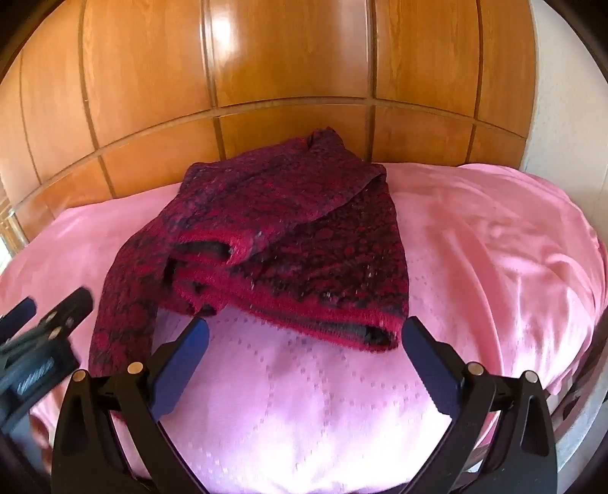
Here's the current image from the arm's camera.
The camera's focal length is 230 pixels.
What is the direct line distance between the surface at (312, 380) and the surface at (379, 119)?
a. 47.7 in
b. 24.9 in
b
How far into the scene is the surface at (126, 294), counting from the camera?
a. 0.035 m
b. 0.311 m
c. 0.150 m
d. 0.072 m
c
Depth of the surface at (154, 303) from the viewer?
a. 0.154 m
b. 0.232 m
a
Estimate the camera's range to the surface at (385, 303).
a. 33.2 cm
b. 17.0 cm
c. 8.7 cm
b
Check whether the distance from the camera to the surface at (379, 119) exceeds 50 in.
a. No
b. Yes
a
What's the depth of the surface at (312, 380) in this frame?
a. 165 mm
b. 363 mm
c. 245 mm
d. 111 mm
a
